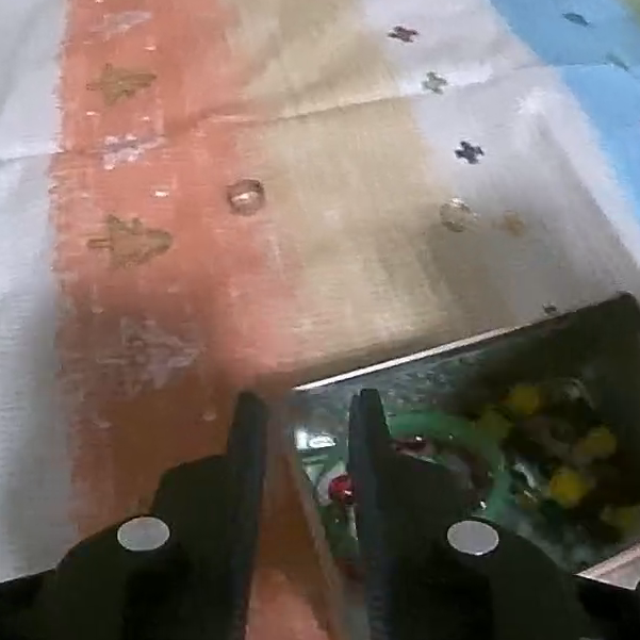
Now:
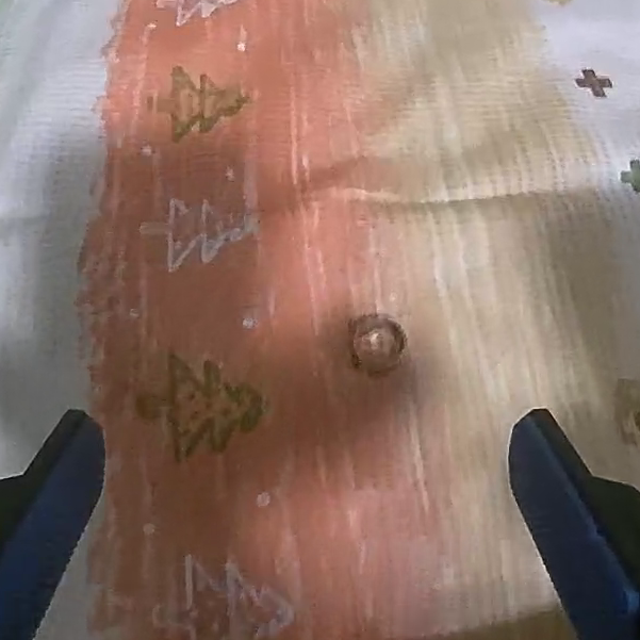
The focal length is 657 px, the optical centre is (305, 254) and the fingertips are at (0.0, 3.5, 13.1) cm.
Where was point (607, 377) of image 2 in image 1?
[419, 203]
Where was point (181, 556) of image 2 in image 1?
[118, 319]
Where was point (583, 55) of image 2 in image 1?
[396, 19]
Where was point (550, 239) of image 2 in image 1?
[368, 128]
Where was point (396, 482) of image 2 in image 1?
[264, 273]
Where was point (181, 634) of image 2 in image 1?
[118, 367]
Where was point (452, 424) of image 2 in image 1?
[301, 237]
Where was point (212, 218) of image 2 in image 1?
[134, 142]
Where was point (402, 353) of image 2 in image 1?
[264, 202]
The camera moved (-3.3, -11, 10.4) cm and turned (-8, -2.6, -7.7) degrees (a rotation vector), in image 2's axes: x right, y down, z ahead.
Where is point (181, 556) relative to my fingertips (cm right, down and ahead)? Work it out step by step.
Same point in image 1: (118, 319)
Lens distortion: large, but it has little effect on this depth
Without the rotation = (118, 319) rotated by (8, 2.6, 7.7) degrees = (149, 204)
Shift in y = 204 − 556 = -352 px
Pixels from centre = 204 − 254 = -50 px
Depth = (focal length × move down − pixels from centre × move ahead) / shift = (657 × (-11) − (-50) × 10.4) / (-352) = (-7227 − (-520)) / (-352) = -6707 / (-352) = 19.1 cm
Right of the camera ≈ -4.0 cm
Down from the camera ≈ 9.6 cm
Offset = (right, down, depth) − fingertips = (-4.0, 9.6, 19.1) − (0.0, 3.5, 13.1) = (-4.0, 6.1, 6.0) cm
Is that point where the fingertips would close? no
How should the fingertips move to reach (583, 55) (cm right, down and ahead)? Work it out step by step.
Same point in image 1: (396, 19)
Lens distortion: large, but it has little effect on this depth
Without the rotation = (396, 19) rotated by (8, 2.6, 7.7) degrees = (473, -75)
Shift in y = -75 − 55 = -130 px
Pixels from centre = -75 − 254 = -329 px
Depth = (focal length × move down − pixels from centre × move ahead) / shift = (657 × (-11) − (-329) × 10.4) / (-130) = (-7227 − (-3421.6)) / (-130) = -3805.4 / (-130) = 29.3 cm
Right of the camera ≈ 13.7 cm
Down from the camera ≈ -9.8 cm
Offset = (right, down, depth) − fingertips = (13.7, -9.8, 29.3) − (0.0, 3.5, 13.1) = (13.7, -13.3, 16.2) cm
Is that point where the fingertips would close? no
